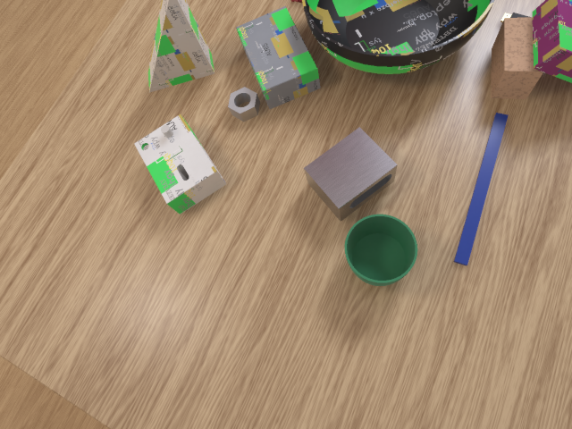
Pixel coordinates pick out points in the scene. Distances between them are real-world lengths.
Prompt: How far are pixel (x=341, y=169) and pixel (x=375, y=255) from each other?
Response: 0.106 m

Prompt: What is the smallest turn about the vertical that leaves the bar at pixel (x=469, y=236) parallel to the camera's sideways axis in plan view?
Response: 68°

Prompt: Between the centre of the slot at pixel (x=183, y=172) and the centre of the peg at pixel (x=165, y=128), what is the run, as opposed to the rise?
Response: 0.065 m

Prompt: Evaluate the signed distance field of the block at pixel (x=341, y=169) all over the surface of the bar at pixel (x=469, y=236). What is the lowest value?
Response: 0.090 m

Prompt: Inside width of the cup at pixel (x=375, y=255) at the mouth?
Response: 0.069 m

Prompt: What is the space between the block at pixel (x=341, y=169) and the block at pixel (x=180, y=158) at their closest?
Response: 0.110 m

